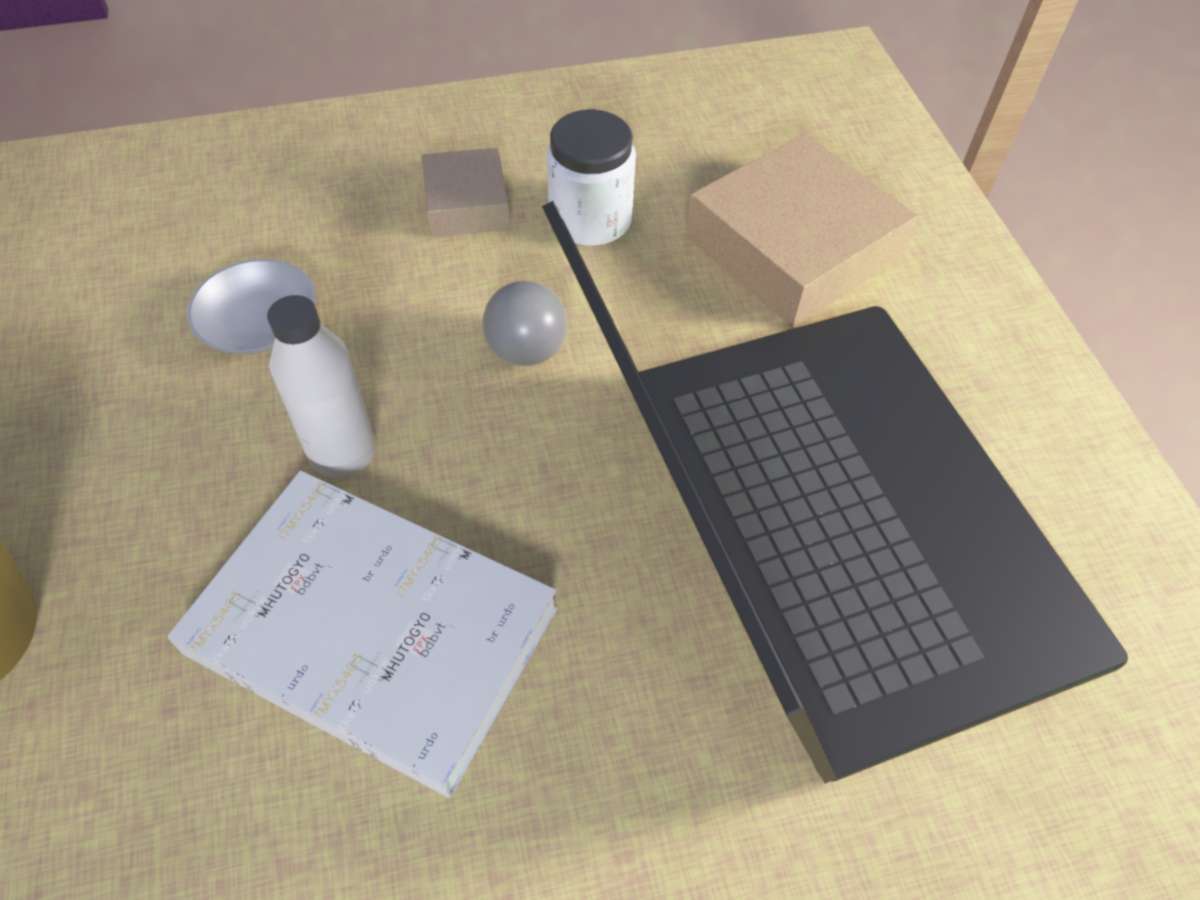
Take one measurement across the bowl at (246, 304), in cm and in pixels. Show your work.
True size: about 9.6 cm
Endpoints: (209, 345), (286, 262)
Size in the image = sqrt((286 - 209)^2 + (345 - 262)^2) = 113 px
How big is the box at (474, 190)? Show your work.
True size: about 6.8 cm
Endpoints: (426, 196), (504, 187)
Size in the image = sqrt((504 - 426)^2 + (196 - 187)^2) = 79 px
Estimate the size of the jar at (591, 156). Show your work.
True size: about 11.0 cm
Endpoints: (591, 109), (591, 244)
Size in the image = 244 - 109 = 135 px
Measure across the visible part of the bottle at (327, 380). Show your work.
True size: about 4.9 cm
Endpoints: (283, 400), (353, 370)
Size in the image = sqrt((353 - 283)^2 + (400 - 370)^2) = 76 px
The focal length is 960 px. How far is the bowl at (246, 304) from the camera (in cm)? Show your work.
Depth = focal length * true size / size in the image = 960 * 9.6 / 113 = 81.6 cm
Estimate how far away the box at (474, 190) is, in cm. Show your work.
Depth = focal length * true size / size in the image = 960 * 6.8 / 79 = 82.6 cm
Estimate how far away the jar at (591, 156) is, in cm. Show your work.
Depth = focal length * true size / size in the image = 960 * 11.0 / 135 = 78.2 cm
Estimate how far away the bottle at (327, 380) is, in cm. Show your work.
Depth = focal length * true size / size in the image = 960 * 4.9 / 76 = 61.9 cm
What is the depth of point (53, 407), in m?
0.738
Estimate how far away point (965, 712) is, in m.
0.606
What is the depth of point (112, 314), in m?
0.792
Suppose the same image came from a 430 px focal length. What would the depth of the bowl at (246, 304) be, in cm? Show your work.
Depth = focal length * true size / size in the image = 430 * 9.6 / 113 = 36.5 cm
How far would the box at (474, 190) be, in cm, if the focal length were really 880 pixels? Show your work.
Depth = focal length * true size / size in the image = 880 * 6.8 / 79 = 75.7 cm
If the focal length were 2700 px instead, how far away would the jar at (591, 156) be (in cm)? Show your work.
Depth = focal length * true size / size in the image = 2700 * 11.0 / 135 = 220.0 cm
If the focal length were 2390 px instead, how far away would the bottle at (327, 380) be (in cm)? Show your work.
Depth = focal length * true size / size in the image = 2390 * 4.9 / 76 = 154.1 cm
